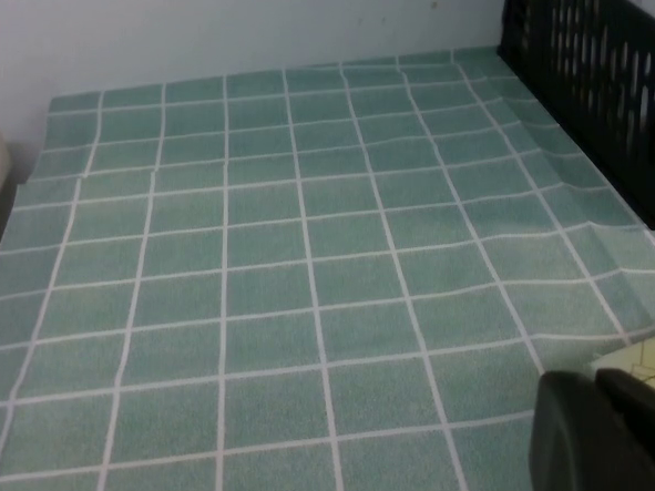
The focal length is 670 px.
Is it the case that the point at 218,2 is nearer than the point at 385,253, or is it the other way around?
the point at 385,253

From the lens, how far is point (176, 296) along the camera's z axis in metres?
0.350

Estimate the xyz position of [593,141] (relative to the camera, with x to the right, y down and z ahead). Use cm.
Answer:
(16.9, -6.6, 43.3)

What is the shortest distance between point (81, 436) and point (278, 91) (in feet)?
1.040

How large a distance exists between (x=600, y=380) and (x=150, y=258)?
30.2 cm

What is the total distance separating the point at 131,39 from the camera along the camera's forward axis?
0.512 m

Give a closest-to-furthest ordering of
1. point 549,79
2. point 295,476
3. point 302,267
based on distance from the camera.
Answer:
point 295,476 → point 302,267 → point 549,79

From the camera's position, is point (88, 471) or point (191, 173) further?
point (191, 173)

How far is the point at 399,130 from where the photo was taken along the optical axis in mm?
473

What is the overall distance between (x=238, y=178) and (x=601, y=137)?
0.752 feet

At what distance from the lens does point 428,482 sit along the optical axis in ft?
0.860

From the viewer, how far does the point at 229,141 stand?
18.49 inches

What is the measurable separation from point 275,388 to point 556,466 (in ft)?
0.688

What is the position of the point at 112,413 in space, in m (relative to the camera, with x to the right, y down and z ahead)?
(-0.093, 0.073, 0.293)

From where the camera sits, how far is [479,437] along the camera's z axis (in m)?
0.277

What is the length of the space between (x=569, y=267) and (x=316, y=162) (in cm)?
17.4

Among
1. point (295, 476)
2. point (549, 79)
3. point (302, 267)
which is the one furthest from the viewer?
point (549, 79)

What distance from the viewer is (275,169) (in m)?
0.440

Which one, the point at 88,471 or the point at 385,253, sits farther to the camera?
the point at 385,253

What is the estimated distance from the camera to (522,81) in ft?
1.719

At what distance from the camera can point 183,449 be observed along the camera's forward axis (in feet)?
0.913

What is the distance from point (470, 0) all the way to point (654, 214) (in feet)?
0.835

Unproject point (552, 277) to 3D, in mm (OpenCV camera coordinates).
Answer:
(116, 17, 350)
